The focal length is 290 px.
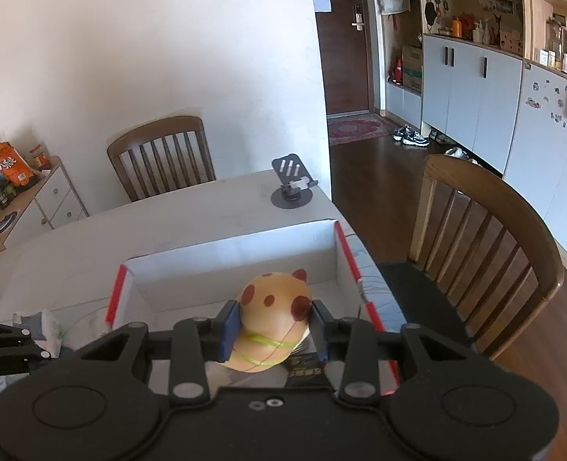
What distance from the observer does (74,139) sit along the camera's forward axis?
103.0cm

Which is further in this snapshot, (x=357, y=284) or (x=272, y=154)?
(x=272, y=154)

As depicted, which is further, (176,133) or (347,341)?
(176,133)

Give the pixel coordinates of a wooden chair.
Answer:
[489,245]

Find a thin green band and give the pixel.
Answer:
(271, 341)

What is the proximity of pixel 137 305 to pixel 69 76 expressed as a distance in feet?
3.785

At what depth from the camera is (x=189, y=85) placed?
3.478 ft

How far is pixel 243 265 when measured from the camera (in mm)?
364

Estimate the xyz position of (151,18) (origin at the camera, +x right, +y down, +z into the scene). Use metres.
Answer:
(-0.508, -0.837, 0.833)

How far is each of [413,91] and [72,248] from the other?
104.83 inches

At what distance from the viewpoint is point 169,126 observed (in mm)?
1101

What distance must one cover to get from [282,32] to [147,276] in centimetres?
111.0

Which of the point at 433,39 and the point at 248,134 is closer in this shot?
the point at 248,134

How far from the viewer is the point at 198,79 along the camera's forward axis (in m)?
1.059

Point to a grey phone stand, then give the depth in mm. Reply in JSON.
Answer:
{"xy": [292, 188], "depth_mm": 517}

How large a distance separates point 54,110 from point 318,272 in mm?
1320

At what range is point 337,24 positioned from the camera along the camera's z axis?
228.5 centimetres

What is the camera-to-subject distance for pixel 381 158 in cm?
216.8

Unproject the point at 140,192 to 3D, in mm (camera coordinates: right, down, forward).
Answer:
(-669, -181, 1252)

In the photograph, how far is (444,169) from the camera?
1.983 feet
